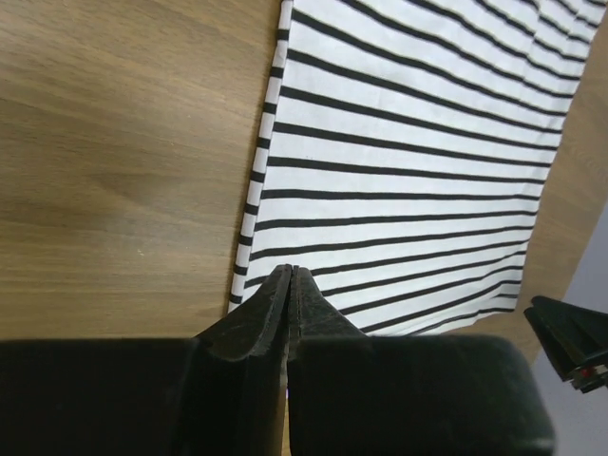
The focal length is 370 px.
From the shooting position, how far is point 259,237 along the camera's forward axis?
22.5cm

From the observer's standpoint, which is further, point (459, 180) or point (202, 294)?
point (459, 180)

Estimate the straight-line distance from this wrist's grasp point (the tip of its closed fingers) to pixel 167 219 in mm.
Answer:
81

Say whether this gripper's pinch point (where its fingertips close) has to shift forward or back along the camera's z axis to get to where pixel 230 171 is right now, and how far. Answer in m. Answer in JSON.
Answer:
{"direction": "forward", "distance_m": 0.053}

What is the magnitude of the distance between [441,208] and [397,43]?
0.151 metres

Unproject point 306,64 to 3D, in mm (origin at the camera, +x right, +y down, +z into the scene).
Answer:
(0, -95, 207)

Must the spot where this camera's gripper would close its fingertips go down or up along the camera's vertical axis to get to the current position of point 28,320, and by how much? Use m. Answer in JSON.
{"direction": "down", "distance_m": 0.023}

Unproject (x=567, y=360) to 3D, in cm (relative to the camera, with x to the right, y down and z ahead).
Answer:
(29.0, 14.1, 40.8)

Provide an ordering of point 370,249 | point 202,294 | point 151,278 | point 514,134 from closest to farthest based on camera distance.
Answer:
point 151,278
point 202,294
point 370,249
point 514,134

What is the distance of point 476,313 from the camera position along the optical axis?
17.59 inches

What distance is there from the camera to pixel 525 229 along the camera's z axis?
0.447 meters

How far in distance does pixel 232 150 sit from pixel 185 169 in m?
0.027

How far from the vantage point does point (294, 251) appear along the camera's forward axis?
246mm

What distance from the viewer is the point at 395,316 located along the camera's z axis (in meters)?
0.337

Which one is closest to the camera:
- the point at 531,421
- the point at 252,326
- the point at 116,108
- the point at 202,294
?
the point at 531,421

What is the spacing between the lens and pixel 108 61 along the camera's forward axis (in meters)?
0.154

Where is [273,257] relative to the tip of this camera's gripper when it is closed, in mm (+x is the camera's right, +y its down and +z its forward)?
(-15, -1, 87)

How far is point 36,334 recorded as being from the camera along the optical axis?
171 mm

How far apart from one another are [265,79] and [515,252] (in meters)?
0.398

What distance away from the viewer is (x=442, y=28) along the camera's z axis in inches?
10.29

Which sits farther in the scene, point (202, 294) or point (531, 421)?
point (202, 294)

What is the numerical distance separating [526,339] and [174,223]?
2.037ft

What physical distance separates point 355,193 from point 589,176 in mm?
471

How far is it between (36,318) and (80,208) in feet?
0.181

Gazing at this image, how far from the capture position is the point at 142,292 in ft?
0.638

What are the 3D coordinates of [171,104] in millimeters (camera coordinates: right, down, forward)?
(-64, -61, 174)

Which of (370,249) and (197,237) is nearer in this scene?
(197,237)
